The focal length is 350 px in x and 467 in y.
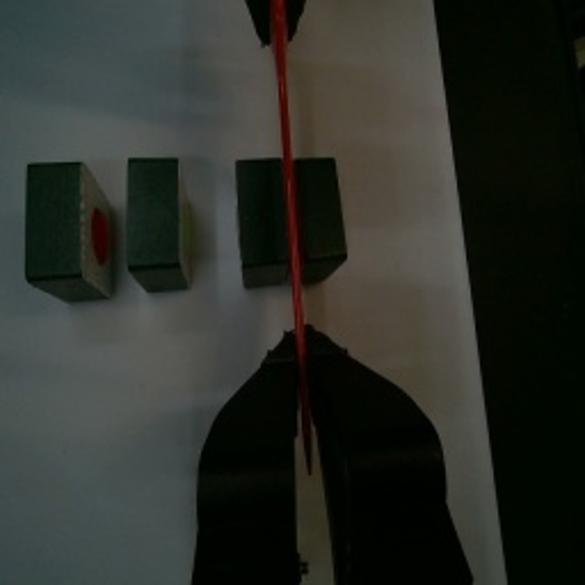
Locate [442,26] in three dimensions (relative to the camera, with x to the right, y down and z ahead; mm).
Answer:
(92, -126, 216)

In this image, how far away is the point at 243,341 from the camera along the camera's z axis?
6.76 inches

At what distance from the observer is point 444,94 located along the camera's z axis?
0.21 m

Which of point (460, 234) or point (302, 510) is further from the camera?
point (460, 234)

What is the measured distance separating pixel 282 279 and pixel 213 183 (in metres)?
0.05

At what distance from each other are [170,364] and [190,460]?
34mm

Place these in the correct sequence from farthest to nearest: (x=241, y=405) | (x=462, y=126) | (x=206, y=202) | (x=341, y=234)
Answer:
(x=462, y=126) → (x=206, y=202) → (x=341, y=234) → (x=241, y=405)

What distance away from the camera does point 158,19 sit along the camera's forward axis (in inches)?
7.39

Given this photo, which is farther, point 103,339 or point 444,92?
point 444,92

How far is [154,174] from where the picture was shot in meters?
0.14

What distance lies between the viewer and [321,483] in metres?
0.17

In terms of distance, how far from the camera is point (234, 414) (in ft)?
0.28

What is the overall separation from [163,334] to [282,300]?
5.8cm

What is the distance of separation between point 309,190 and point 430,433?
0.10 meters

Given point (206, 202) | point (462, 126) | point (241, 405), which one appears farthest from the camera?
point (462, 126)

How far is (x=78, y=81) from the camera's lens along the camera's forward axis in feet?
0.58

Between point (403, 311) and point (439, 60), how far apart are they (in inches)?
4.74

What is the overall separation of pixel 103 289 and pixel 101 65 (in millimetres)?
93

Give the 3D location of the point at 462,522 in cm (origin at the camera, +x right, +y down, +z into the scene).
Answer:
(8.6, 8.5, 17.6)

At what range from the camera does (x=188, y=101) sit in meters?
0.18

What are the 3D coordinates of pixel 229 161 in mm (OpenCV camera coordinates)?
(-33, -54, 183)

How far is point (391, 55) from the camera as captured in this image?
20.7 cm
